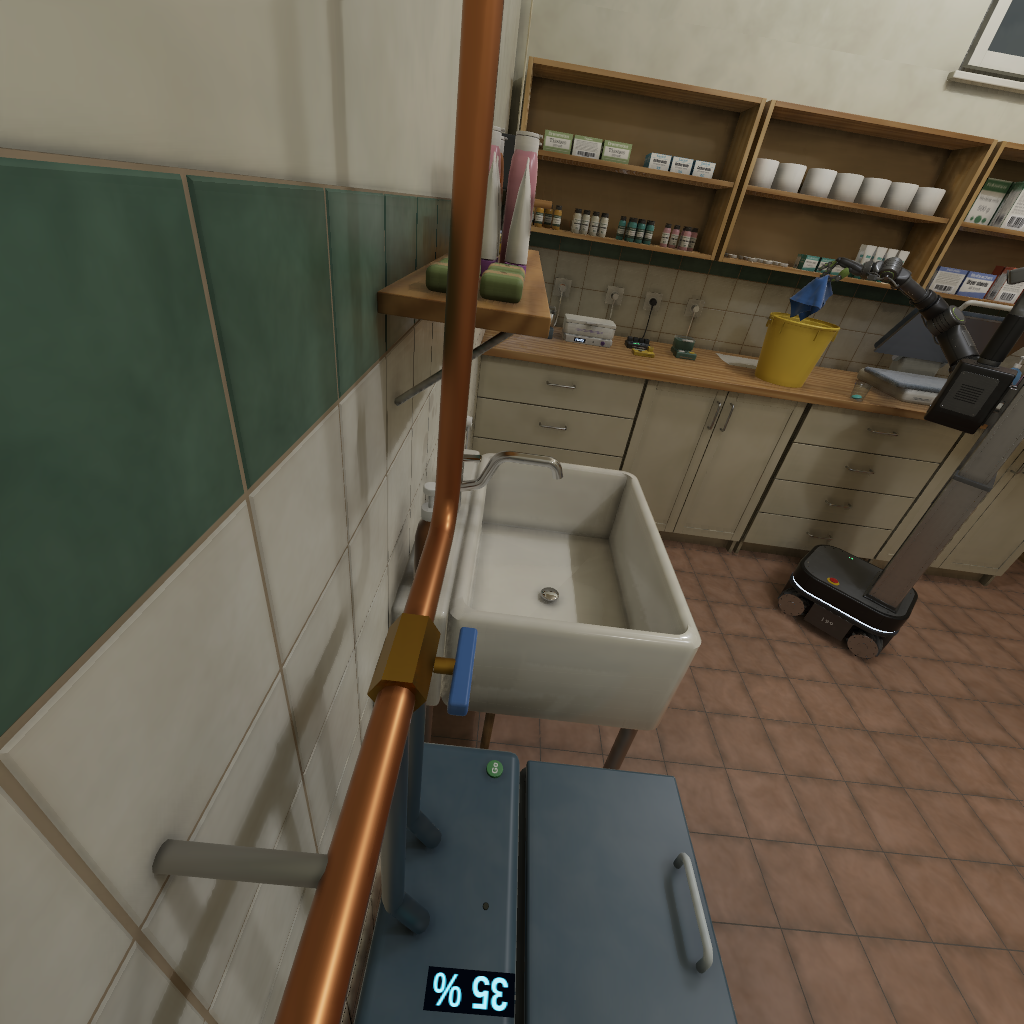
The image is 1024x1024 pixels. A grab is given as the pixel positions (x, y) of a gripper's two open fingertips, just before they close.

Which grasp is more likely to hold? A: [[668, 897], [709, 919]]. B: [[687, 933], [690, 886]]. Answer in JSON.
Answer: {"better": "A", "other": "finger_hits_object"}

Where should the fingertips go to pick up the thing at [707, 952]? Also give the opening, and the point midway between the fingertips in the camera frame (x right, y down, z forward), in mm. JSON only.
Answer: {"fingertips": [[667, 908], [713, 919]], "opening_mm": 56, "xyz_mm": [215, 485, 569]}

